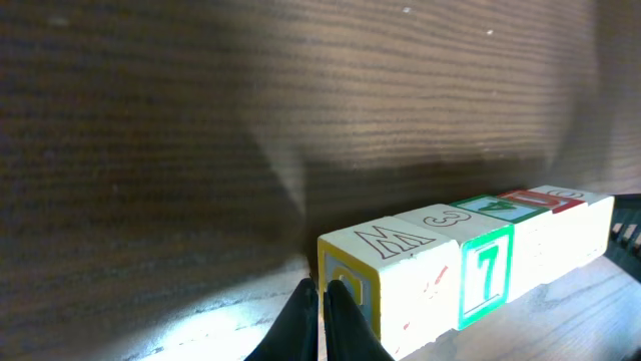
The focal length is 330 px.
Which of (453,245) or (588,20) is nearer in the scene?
(453,245)

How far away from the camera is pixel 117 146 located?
0.252 feet

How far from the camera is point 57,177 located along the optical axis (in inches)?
2.83

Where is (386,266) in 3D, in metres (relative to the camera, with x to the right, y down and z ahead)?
(0.015, 0.020, 0.078)

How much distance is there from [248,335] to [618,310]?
0.38m

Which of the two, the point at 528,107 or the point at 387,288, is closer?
the point at 387,288

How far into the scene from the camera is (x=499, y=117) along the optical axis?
15.7cm

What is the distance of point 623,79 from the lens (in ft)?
0.76

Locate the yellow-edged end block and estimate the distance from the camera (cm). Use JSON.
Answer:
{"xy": [386, 271], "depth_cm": 7.7}

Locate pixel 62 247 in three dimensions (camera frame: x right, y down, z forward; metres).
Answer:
(-0.060, 0.015, 0.075)

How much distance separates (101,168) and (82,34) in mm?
30

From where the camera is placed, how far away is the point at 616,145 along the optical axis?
0.803 ft

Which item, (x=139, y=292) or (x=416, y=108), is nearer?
(x=139, y=292)

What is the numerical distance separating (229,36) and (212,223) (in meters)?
0.05

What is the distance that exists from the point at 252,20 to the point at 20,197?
0.07 metres

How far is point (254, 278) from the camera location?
0.335 ft

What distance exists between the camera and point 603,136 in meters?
0.23

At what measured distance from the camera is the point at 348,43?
106 mm
